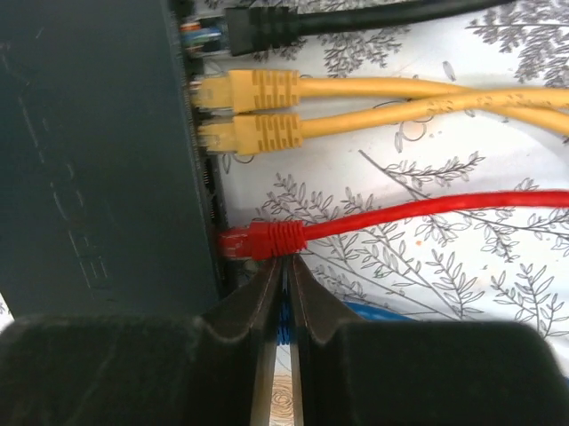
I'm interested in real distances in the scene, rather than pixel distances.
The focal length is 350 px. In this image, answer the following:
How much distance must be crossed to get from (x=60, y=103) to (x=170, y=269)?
66 millimetres

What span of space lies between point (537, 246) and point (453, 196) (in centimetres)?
4.2

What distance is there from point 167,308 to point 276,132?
0.272 feet

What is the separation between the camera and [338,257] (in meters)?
0.150

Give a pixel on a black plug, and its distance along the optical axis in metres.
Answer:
[267, 27], 0.100 metres

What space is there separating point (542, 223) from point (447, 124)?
0.181ft

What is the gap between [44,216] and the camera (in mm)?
129

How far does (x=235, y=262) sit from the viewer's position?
5.75 inches

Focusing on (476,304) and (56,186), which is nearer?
(56,186)

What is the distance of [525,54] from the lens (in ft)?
0.360

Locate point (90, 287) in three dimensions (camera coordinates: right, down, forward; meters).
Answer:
(-0.079, 0.029, 0.141)

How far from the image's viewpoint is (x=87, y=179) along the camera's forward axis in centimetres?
12.0

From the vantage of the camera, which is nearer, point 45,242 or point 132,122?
point 132,122

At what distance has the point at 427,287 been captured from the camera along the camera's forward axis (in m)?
0.150

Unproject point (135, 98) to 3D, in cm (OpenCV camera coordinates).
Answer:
(-4.6, -3.7, 10.7)

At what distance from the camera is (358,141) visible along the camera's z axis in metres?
0.128

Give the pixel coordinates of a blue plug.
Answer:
[282,330]

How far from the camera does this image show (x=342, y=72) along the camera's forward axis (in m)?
0.119

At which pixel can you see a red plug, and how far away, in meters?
[267,240], 0.131 meters

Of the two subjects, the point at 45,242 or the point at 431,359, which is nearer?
the point at 431,359
